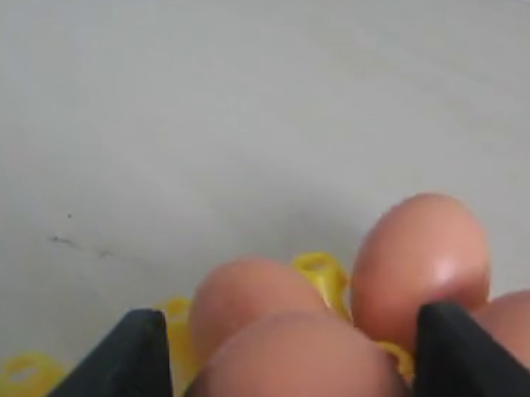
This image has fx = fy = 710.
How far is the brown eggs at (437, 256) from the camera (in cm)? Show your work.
Physical size ~ 4.9 cm
Opposite edges: (352, 311), (483, 227)
Size in pixels = sqrt((483 - 352)**2 + (311 - 227)**2) = 156 px
Distance from the camera = focal length * physical size / size in pixels = 710 * 4.9 / 156 = 22.3 cm
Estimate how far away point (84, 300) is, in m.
0.30
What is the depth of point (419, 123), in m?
0.39
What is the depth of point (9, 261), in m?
0.33
